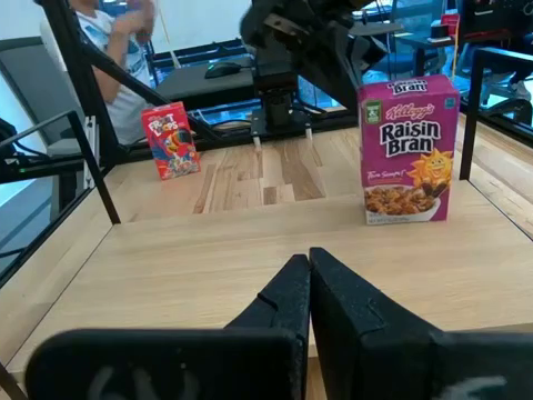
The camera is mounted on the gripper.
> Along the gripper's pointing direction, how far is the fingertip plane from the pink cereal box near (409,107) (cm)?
approximately 19.5 centimetres
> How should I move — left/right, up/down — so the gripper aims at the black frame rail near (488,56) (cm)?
18.1 centimetres to the right and 6.5 centimetres up
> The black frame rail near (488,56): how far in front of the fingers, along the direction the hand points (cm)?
approximately 25.2 centimetres
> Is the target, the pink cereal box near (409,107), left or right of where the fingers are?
right
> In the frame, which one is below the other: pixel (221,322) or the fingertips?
pixel (221,322)
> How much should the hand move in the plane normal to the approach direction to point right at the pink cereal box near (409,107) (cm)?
9.5 centimetres to the right and 2.6 centimetres up
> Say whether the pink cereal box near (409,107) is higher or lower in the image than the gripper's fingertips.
higher
